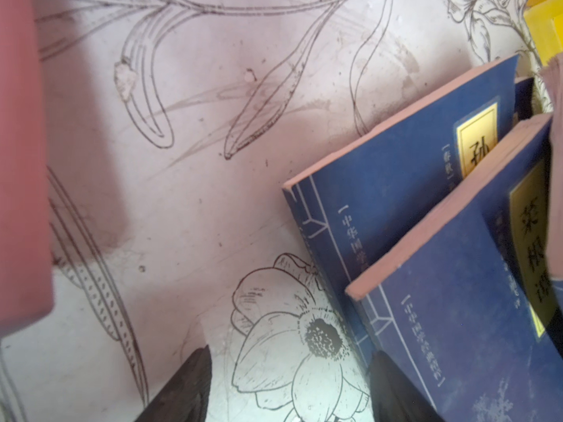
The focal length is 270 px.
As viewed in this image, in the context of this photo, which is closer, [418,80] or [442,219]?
[442,219]

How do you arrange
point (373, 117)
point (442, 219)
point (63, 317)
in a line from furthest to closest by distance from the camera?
point (373, 117) > point (442, 219) > point (63, 317)

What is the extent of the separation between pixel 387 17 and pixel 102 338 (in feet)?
0.55

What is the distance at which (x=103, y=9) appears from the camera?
0.08 meters

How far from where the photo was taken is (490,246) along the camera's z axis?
0.379 feet

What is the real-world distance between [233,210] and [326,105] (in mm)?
58

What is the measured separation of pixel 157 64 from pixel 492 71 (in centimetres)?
14.1

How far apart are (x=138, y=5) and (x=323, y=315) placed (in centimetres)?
12.8

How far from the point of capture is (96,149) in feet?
0.27

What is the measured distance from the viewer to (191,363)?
0.276 feet

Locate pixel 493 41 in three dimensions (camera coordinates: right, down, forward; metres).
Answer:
(0.131, -0.097, 0.161)

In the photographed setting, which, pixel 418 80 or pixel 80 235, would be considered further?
pixel 418 80

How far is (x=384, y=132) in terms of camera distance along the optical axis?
10.1 centimetres

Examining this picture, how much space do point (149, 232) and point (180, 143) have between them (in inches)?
1.18

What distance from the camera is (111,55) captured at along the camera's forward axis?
0.273ft

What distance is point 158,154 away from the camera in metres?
0.09

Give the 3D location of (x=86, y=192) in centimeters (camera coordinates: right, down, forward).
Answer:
(-5.9, -0.5, 8.3)

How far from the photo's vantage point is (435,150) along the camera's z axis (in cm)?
11.4

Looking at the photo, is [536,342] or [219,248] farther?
[536,342]

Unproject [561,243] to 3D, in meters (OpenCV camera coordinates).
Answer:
(0.097, 0.011, 0.090)

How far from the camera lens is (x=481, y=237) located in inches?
4.40

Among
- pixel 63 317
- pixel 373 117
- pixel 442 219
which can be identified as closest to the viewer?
pixel 63 317

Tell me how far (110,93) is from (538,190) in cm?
18.2
